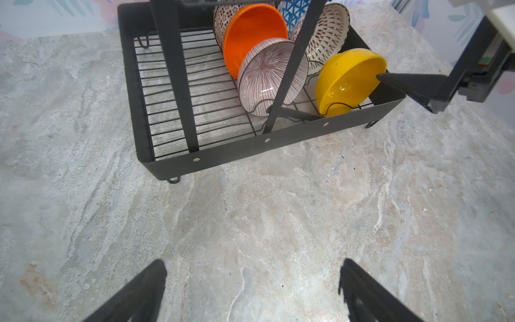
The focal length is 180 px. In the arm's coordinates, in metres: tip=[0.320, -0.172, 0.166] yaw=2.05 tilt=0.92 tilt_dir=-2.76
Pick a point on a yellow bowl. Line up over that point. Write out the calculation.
Yellow bowl: pixel (347, 81)
Going straight down, the gripper lands at: (236, 262)
Offset right in the picture ≈ 0.183 m
Offset up in the picture ≈ 0.265 m
Picture right, in the arm's axes = (cos(yaw), sin(yaw)) = (cos(2.05), sin(2.05)) = (-0.461, 0.887)
Picture up, in the arm's axes = (-sin(yaw), cos(yaw)) = (-0.887, -0.461)
Move = offset right × picture right + offset up × picture up = 0.183 × (-0.461, 0.887) + 0.265 × (-0.887, -0.461) = (-0.319, 0.040) m
New position = tip + move = (0.320, -0.172) + (-0.319, 0.040) = (0.001, -0.132) m
Distance to move = √((-0.319)² + 0.040²) = 0.321 m
Lined up to begin with (within 0.02 m)? 0.321 ≥ 0.02, so no
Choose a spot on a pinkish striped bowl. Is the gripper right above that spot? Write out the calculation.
Pinkish striped bowl: pixel (265, 62)
Going straight down, the gripper lands at: (236, 262)
Offset right in the picture ≈ 0.034 m
Offset up in the picture ≈ 0.274 m
Picture right, in the arm's axes = (cos(yaw), sin(yaw)) = (cos(2.05), sin(2.05)) = (-0.461, 0.887)
Picture up, in the arm's axes = (-sin(yaw), cos(yaw)) = (-0.887, -0.461)
Move = offset right × picture right + offset up × picture up = 0.034 × (-0.461, 0.887) + 0.274 × (-0.887, -0.461) = (-0.259, -0.096) m
New position = tip + move = (0.320, -0.172) + (-0.259, -0.096) = (0.061, -0.268) m
Distance to move = √((-0.259)² + (-0.096)²) = 0.276 m
Lined up (within 0.02 m)? 0.276 ≥ 0.02, so no
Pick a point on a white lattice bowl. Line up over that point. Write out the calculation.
White lattice bowl: pixel (331, 29)
Going straight down, the gripper lands at: (236, 262)
Offset right in the picture ≈ 0.168 m
Offset up in the picture ≈ 0.378 m
Picture right, in the arm's axes = (cos(yaw), sin(yaw)) = (cos(2.05), sin(2.05)) = (-0.461, 0.887)
Picture up, in the arm's axes = (-sin(yaw), cos(yaw)) = (-0.887, -0.461)
Move = offset right × picture right + offset up × picture up = 0.168 × (-0.461, 0.887) + 0.378 × (-0.887, -0.461) = (-0.413, -0.025) m
New position = tip + move = (0.320, -0.172) + (-0.413, -0.025) = (-0.093, -0.197) m
Distance to move = √((-0.413)² + (-0.025)²) = 0.414 m
Lined up to begin with (within 0.02 m)? 0.414 ≥ 0.02, so no
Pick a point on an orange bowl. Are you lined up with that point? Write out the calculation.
Orange bowl: pixel (258, 22)
Going straight down, the gripper lands at: (236, 262)
Offset right in the picture ≈ 0.019 m
Offset up in the picture ≈ 0.320 m
Picture right, in the arm's axes = (cos(yaw), sin(yaw)) = (cos(2.05), sin(2.05)) = (-0.461, 0.887)
Picture up, in the arm's axes = (-sin(yaw), cos(yaw)) = (-0.887, -0.461)
Move = offset right × picture right + offset up × picture up = 0.019 × (-0.461, 0.887) + 0.320 × (-0.887, -0.461) = (-0.293, -0.131) m
New position = tip + move = (0.320, -0.172) + (-0.293, -0.131) = (0.027, -0.303) m
Distance to move = √((-0.293)² + (-0.131)²) = 0.321 m
Lined up (within 0.02 m)? 0.321 ≥ 0.02, so no
